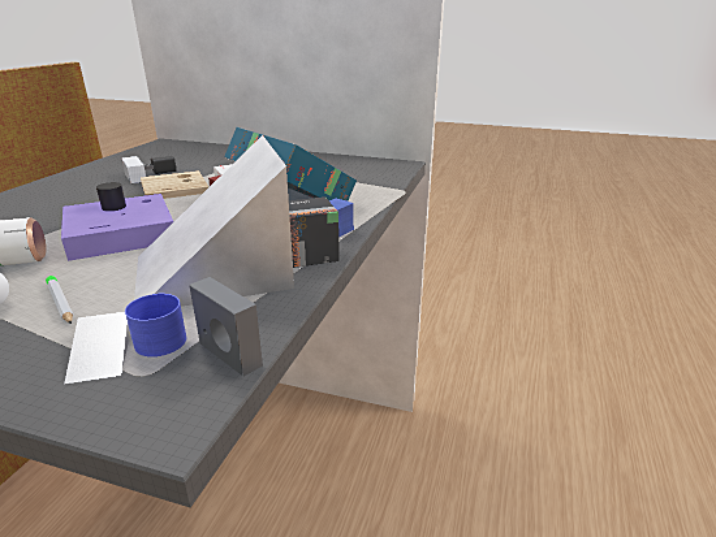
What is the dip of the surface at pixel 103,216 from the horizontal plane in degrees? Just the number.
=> 3
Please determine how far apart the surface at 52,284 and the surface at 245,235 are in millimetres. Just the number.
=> 225
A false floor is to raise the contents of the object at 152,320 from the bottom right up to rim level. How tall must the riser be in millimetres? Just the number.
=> 36
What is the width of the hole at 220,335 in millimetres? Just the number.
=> 32
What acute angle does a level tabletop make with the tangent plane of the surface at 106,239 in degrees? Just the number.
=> 90
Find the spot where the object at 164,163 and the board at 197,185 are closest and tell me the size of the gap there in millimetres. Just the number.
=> 49
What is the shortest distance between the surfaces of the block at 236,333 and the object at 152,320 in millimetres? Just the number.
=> 14
